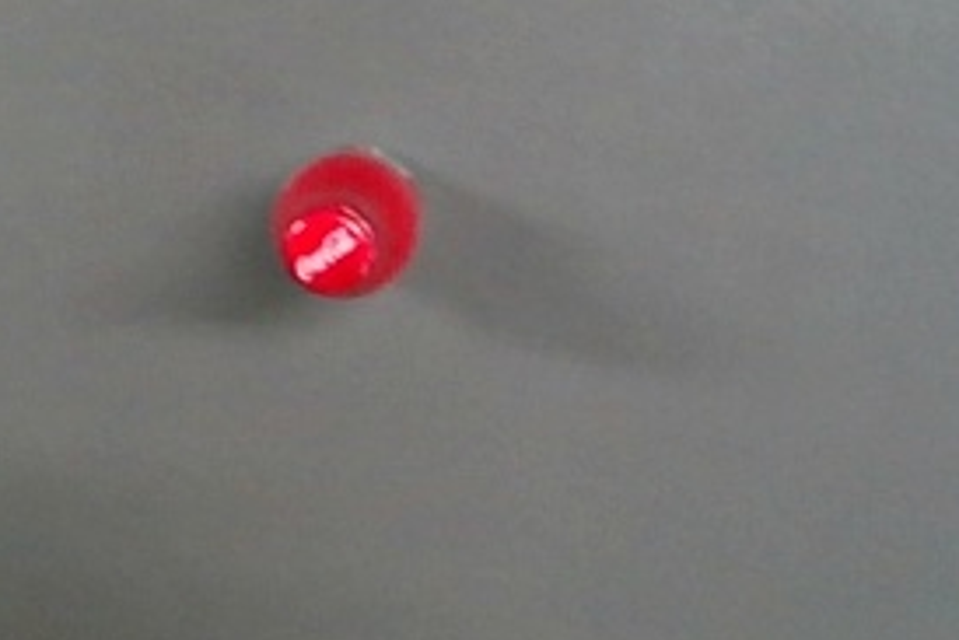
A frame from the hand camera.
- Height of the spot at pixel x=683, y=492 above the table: 0.0 centimetres
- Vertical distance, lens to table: 58.7 centimetres
